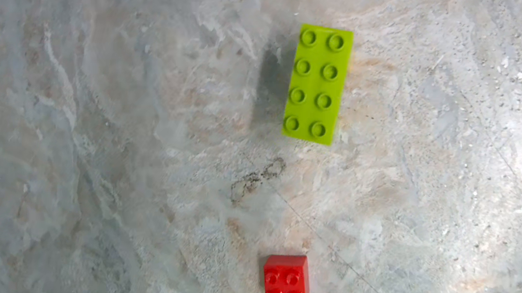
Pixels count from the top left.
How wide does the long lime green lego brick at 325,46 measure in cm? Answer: 3.2 centimetres
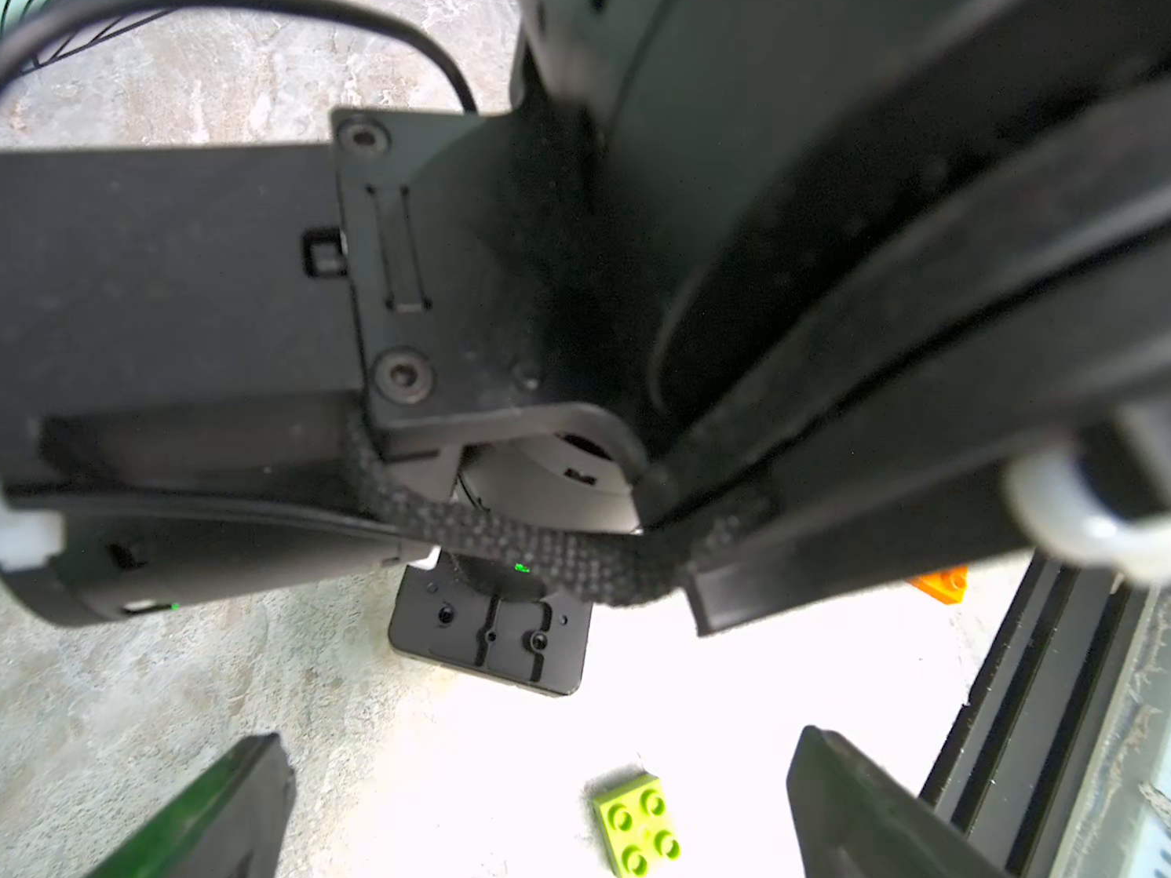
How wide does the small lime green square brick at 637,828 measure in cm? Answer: 3.2 centimetres
